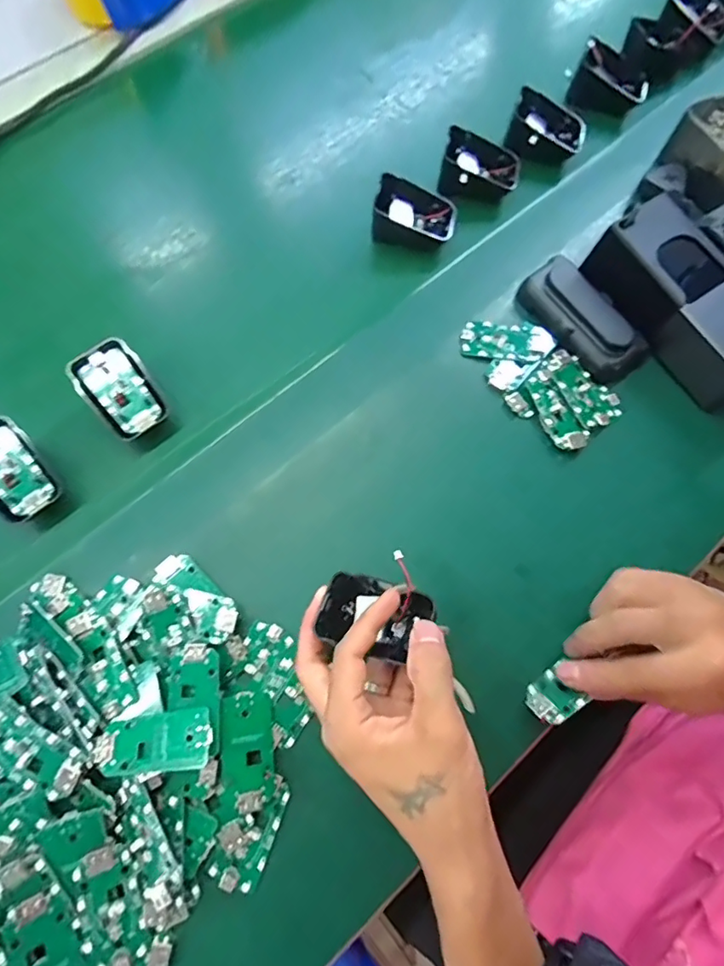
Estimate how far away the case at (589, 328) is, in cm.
40.4
